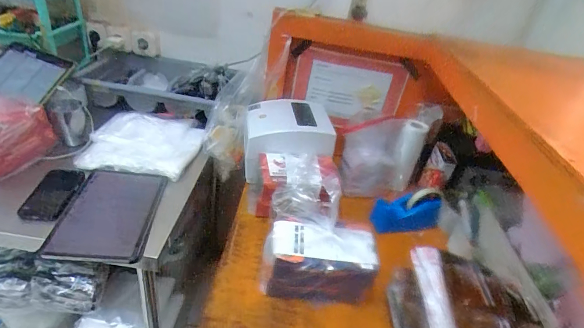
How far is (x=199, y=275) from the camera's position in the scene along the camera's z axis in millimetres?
1365

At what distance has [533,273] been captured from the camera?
2.093ft

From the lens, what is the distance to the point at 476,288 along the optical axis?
22.95 inches

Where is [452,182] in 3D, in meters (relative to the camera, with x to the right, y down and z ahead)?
(0.432, 0.051, 0.953)

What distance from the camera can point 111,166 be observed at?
863 millimetres

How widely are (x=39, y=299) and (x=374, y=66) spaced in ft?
4.367

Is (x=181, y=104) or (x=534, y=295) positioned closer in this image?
(x=534, y=295)

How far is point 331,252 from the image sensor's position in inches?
23.90

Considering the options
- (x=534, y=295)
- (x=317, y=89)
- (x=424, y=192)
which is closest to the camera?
(x=534, y=295)

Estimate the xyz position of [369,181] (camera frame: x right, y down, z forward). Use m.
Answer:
(0.204, 0.045, 0.928)

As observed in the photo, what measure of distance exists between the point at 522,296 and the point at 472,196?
15.56 inches

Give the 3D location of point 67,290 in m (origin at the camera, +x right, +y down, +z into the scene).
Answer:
(-0.651, 0.366, 1.022)

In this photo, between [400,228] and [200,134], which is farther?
[200,134]

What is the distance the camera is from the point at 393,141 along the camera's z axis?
2.966 ft

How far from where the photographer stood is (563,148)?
3.385 ft

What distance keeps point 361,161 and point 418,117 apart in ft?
0.742

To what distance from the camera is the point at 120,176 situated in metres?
0.873

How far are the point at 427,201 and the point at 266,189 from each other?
39.2 centimetres

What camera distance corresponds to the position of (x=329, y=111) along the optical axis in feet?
3.746

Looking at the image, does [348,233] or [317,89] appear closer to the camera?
[348,233]

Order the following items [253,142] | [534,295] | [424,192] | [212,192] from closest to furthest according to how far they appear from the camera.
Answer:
[534,295]
[424,192]
[253,142]
[212,192]

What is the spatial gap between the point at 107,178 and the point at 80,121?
0.560 ft

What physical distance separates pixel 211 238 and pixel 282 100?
0.584 m
